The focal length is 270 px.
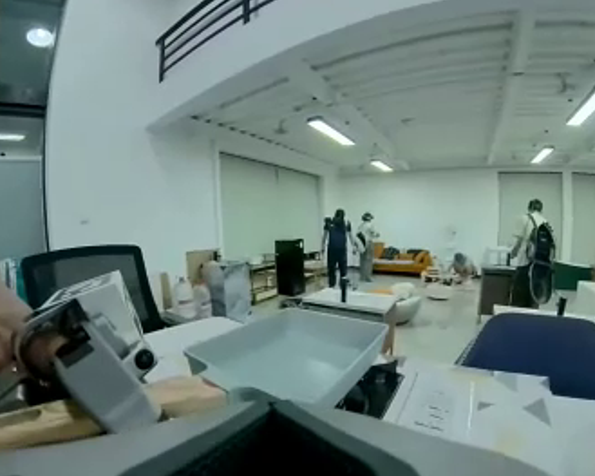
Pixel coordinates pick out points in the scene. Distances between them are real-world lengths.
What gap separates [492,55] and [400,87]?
106.4cm

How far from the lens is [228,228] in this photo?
4264 mm

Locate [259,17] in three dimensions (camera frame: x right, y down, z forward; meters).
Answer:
(-0.286, -1.906, 2.029)

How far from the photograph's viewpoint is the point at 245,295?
364.3cm

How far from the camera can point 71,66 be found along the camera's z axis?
2.240 metres

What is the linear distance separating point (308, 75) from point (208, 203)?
2.213 metres

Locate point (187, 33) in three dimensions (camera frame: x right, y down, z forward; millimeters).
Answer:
(-1259, -2495, 2769)

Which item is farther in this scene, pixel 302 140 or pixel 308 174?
pixel 308 174

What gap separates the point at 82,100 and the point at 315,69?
100.72 inches

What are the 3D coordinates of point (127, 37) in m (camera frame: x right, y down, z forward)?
(-2.077, -2.629, 2.726)

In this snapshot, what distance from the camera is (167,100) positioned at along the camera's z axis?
2.806 m

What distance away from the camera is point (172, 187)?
3386 mm

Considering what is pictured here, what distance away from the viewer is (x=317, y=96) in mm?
2874

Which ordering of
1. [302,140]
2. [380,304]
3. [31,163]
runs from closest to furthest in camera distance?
1. [380,304]
2. [31,163]
3. [302,140]

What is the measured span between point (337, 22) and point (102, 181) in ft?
9.153

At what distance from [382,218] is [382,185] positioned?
0.745 meters

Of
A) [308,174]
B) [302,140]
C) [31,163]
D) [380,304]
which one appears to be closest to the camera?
[380,304]

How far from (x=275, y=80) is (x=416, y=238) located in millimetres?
4507

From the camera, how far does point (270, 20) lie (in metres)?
1.970

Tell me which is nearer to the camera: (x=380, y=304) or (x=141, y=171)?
(x=380, y=304)

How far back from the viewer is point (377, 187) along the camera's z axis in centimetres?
625.7

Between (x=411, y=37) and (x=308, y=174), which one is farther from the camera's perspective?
(x=308, y=174)

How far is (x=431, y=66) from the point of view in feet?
7.849
